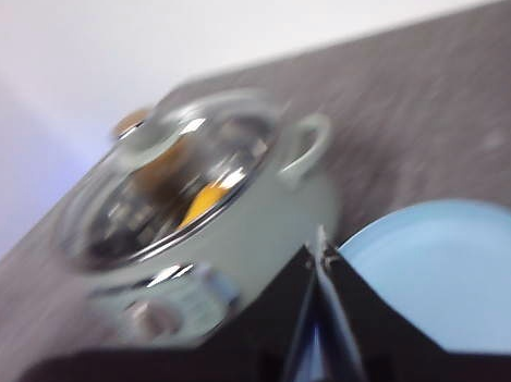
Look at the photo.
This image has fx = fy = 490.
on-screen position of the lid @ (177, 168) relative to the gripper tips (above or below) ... above
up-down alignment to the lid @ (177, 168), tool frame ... down 135 millimeters
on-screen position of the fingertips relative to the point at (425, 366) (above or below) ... above
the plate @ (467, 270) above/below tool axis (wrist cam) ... down 145 millimeters
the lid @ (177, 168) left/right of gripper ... left
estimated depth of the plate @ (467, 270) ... 382 millimeters
